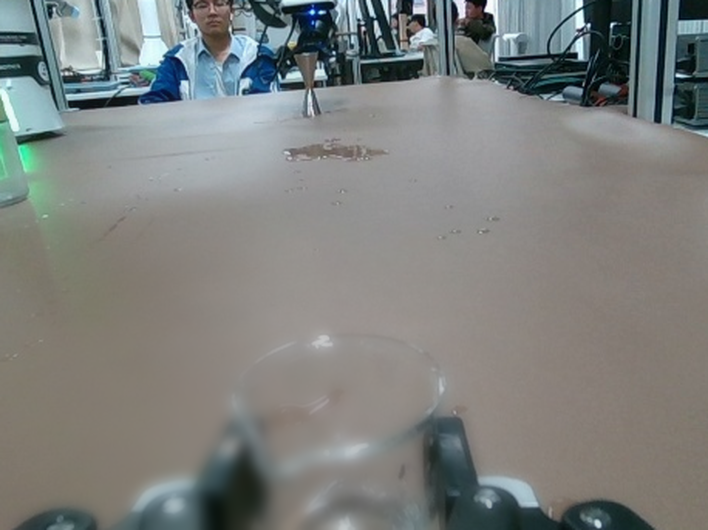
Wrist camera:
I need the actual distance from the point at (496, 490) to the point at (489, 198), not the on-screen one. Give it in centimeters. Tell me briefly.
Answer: 41 centimeters
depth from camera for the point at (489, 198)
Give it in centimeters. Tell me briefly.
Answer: Depth: 51 centimeters.
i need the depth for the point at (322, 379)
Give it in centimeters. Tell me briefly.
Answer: 17 centimeters.
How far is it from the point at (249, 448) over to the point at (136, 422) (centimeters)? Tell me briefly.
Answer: About 12 centimeters apart.
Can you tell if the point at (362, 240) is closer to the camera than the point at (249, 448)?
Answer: no
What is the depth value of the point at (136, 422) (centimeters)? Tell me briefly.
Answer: It's about 25 centimeters away.
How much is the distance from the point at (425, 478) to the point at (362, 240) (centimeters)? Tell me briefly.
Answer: approx 30 centimeters
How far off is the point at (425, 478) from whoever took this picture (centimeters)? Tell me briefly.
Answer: It's about 14 centimeters away.
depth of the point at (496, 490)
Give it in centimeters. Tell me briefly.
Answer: About 12 centimeters.
